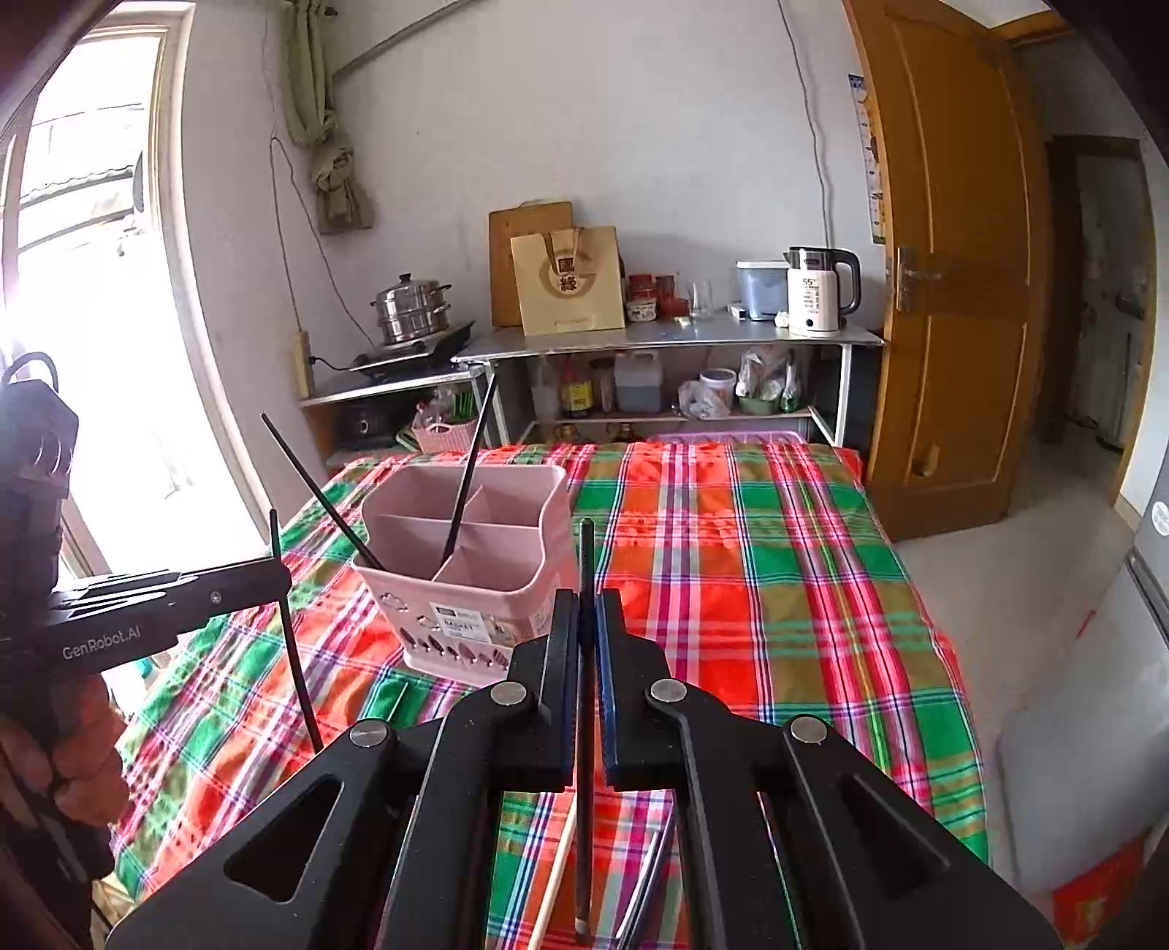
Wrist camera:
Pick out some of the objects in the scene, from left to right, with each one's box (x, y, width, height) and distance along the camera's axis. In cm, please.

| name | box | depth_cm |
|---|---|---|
| pink plastic basket | [355, 464, 224, 223] | 27.6 |
| pink plastic basket | [413, 420, 63, 34] | 133.9 |
| wooden cutting board | [489, 202, 85, 125] | 137.0 |
| beige paper bag | [511, 227, 114, 109] | 122.5 |
| clear plastic container | [532, 355, 28, 69] | 153.0 |
| clear plastic container | [589, 357, 27, 57] | 150.7 |
| clear plastic container | [614, 350, 49, 64] | 147.0 |
| clear plastic container | [700, 368, 38, 42] | 142.2 |
| clear plastic container | [736, 260, 53, 61] | 117.3 |
| electric kettle | [785, 247, 76, 89] | 96.9 |

